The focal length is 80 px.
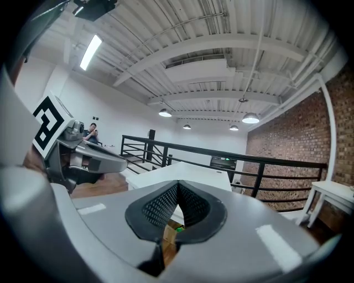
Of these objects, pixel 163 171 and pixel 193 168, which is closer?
pixel 163 171

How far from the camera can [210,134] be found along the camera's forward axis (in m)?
6.122

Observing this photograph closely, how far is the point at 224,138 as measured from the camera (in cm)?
567.3

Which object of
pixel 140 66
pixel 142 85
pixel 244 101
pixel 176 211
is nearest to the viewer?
pixel 176 211

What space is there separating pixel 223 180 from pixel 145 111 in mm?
4575

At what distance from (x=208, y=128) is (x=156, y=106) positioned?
4142 mm

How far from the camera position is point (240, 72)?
1.283 m

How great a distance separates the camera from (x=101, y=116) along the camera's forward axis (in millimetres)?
2375

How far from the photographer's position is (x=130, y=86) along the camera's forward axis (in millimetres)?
3091

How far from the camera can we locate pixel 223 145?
222.88 inches

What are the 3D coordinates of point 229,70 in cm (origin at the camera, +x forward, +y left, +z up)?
(132.5, -113.2, 149.8)

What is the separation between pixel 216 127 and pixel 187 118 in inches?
99.95

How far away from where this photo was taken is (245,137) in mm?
5039

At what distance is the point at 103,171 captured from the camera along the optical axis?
110 mm

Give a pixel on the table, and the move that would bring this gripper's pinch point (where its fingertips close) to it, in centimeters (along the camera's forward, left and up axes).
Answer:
[188, 172], offset (63.8, -10.6, -26.2)

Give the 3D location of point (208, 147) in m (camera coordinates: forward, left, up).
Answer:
(6.075, -2.351, -0.659)

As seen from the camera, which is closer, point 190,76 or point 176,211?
point 176,211

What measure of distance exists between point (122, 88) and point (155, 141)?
10.560 feet
